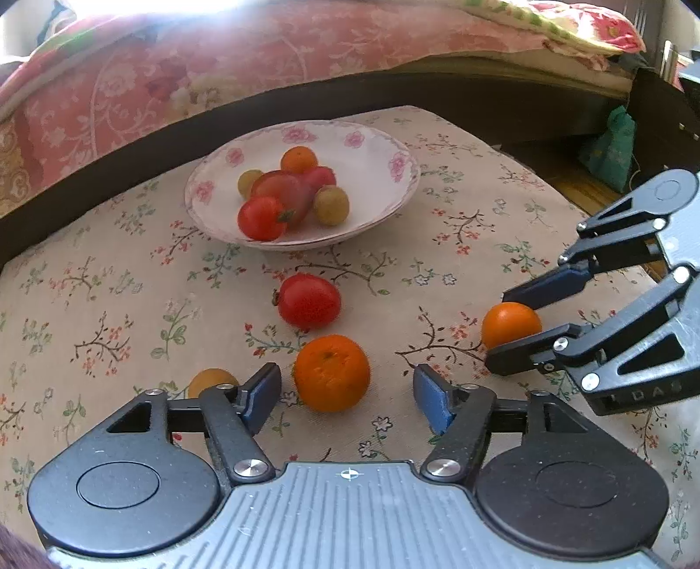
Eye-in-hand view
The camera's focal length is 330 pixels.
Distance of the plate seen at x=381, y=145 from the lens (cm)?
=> Approx. 27.1 centimeters
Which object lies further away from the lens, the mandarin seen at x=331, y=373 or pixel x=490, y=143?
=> Pixel x=490, y=143
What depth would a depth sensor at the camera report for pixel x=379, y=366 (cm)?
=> Approx. 17.2 centimeters
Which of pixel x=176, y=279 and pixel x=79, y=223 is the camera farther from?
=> Pixel x=79, y=223
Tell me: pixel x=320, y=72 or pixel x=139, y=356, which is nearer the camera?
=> Pixel x=139, y=356
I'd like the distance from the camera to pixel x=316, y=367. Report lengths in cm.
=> Approx. 14.2 centimeters
